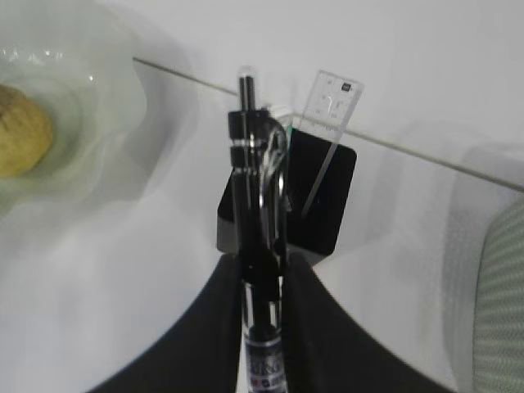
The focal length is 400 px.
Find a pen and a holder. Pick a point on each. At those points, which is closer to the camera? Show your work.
Pen: pixel (255, 181), depth: about 10.4 cm
Holder: pixel (327, 192), depth: about 26.2 cm
Depths: 10.4 < 26.2
Closer to the camera: pen
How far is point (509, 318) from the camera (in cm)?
27.2
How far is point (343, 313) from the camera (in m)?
0.085
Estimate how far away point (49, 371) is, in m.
0.296
